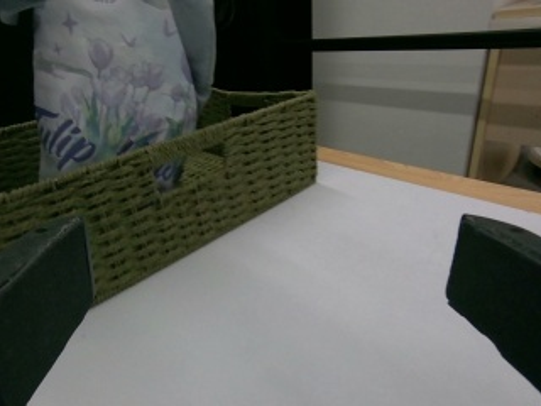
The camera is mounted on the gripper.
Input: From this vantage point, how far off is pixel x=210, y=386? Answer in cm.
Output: 23.3 cm
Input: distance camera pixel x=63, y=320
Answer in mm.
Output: 74 mm
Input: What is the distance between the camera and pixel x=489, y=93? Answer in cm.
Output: 133.6 cm
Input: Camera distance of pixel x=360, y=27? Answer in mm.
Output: 1511 mm
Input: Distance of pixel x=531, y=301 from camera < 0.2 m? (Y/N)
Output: Y
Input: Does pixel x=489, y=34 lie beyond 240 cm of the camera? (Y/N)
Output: N
